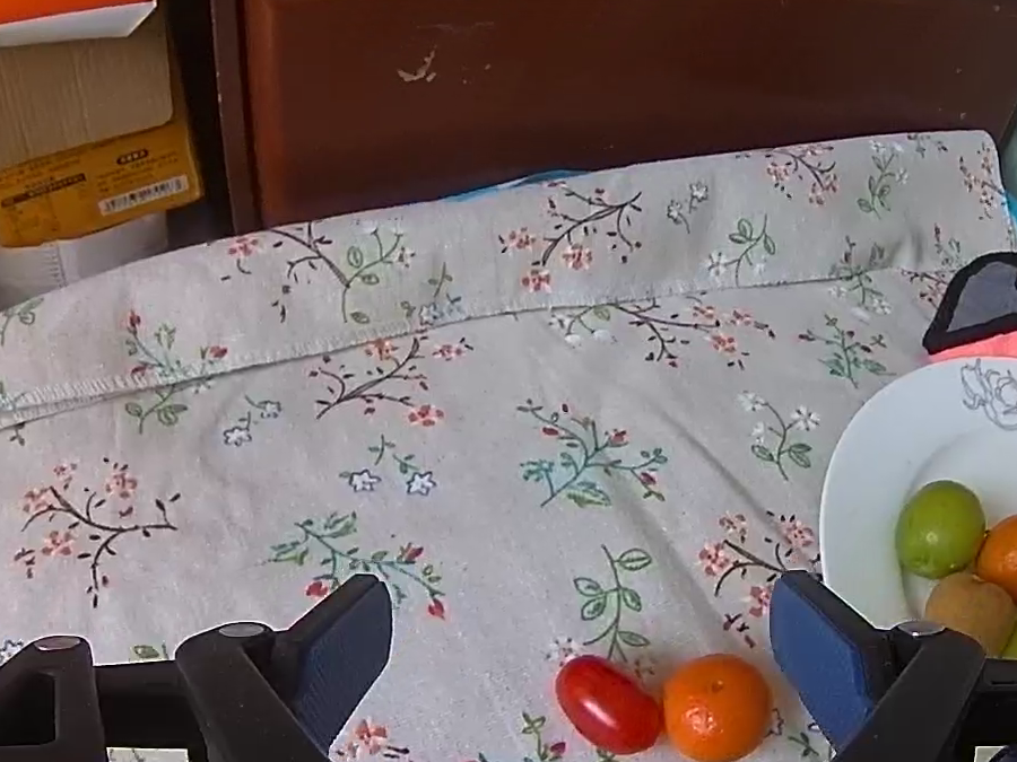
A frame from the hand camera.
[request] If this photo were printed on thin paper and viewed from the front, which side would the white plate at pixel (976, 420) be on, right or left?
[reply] right
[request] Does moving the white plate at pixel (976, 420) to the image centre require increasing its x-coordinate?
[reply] no
